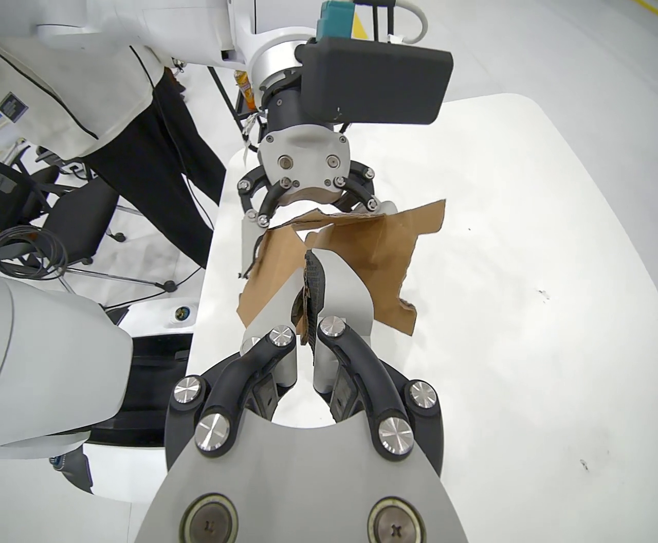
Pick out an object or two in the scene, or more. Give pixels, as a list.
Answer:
- carton (381, 247)

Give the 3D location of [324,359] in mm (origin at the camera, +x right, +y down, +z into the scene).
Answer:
(3, 33, 85)

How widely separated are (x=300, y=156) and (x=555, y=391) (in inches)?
13.21

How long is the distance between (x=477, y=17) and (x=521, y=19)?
1.032 feet

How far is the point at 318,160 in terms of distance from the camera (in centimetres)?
19.1

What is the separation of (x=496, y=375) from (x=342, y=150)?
0.904ft

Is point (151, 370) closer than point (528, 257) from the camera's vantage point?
No

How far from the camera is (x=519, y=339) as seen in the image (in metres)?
0.26

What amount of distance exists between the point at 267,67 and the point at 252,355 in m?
0.20

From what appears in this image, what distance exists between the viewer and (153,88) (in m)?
0.53

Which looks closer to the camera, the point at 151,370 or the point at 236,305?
the point at 236,305

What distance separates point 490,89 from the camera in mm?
1333

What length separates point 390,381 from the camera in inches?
2.72

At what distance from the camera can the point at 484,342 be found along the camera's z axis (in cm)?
26.4

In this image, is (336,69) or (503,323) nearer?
(336,69)

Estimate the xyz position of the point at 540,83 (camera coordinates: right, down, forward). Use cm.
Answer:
(132.6, -104.7, 126.0)

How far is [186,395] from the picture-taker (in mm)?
70

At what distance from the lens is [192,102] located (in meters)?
2.05
